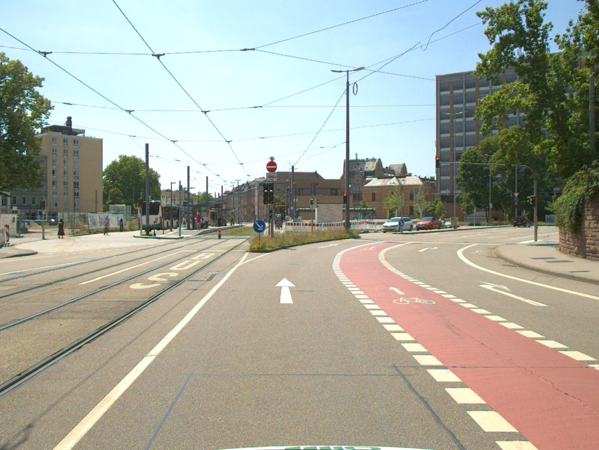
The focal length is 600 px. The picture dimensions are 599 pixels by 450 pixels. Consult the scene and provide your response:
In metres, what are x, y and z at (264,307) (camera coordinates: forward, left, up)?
(10.89, 0.64, -1.42)

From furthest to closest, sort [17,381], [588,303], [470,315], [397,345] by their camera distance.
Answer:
[588,303]
[470,315]
[397,345]
[17,381]

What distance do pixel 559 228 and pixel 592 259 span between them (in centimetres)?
458

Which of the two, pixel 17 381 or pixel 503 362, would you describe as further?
pixel 503 362

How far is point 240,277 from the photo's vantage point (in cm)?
1651

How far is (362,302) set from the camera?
11.7 metres

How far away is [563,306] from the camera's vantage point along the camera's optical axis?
1142cm

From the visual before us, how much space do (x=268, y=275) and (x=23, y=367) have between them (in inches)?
423

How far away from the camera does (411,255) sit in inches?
1087

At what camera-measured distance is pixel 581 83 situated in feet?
128

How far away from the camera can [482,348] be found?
769 centimetres

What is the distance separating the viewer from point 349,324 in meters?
9.33

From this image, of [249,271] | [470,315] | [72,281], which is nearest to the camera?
[470,315]

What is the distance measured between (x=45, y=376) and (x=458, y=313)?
6.92 meters

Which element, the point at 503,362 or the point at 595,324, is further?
the point at 595,324

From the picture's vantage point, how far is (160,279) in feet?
51.6

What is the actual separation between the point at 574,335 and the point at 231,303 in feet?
19.6

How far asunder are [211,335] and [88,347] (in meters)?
1.62

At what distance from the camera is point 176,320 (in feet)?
31.6

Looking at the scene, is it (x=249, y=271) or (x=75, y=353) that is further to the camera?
(x=249, y=271)

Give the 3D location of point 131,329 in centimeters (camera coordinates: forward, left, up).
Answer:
(885, 246, -146)

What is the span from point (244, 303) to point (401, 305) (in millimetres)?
2974

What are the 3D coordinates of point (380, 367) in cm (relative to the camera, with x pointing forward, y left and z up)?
(657, -88, -147)
